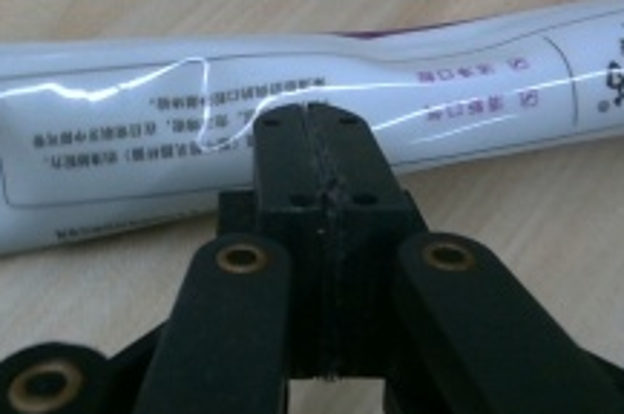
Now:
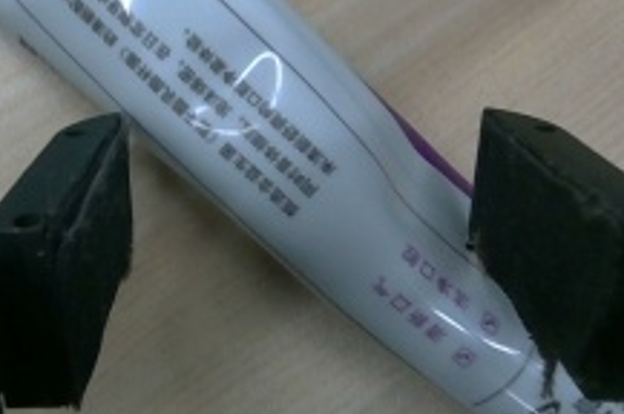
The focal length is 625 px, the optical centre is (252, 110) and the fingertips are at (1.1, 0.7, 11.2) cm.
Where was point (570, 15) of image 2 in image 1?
out of view
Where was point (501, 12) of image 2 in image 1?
out of view
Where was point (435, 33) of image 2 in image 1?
[402, 0]
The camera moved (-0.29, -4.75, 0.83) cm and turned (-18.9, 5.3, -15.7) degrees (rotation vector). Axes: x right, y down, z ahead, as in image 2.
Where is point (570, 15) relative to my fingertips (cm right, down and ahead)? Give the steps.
Same point in image 1: out of view, so can't triangulate
Estimated depth ≈ 13.0 cm
Right of the camera = (x - centre x) * depth / focal length = (570 - 252) * 13.0 / 625 = 6.6 cm
Down from the camera = (y - centre y) * depth / focal length = (15 - 110) * 13.0 / 625 = -2.0 cm
Offset = (right, down, depth) - fingertips = (6.6, -2.0, 13.0) - (1.1, 0.7, 11.2) = (5.5, -2.7, 1.8) cm
Would the fingertips close on that exact spot? no
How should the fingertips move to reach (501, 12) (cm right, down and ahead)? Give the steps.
Same point in image 1: out of view, so can't triangulate
Estimated depth ≈ 12.8 cm
Right of the camera = (x - centre x) * depth / focal length = (501 - 252) * 12.8 / 625 = 5.1 cm
Down from the camera = (y - centre y) * depth / focal length = (12 - 110) * 12.8 / 625 = -2.0 cm
Offset = (right, down, depth) - fingertips = (5.1, -2.0, 12.8) - (1.1, 0.7, 11.2) = (4.0, -2.7, 1.6) cm
Would the fingertips close on that exact spot? no
